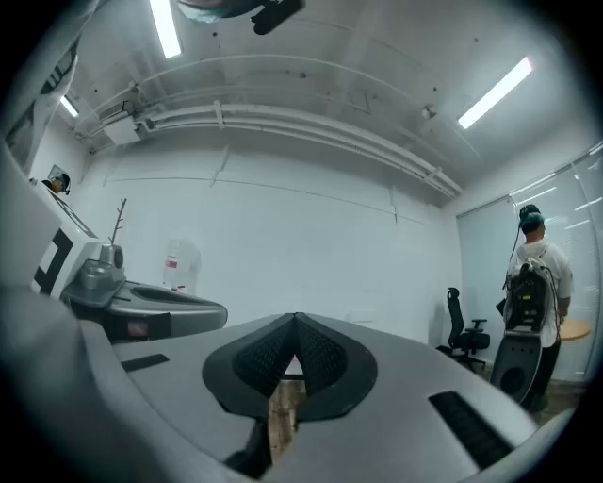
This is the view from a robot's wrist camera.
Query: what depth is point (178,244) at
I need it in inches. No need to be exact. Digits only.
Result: 40
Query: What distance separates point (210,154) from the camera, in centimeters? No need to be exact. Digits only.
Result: 146
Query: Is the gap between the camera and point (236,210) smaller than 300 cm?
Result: Yes.
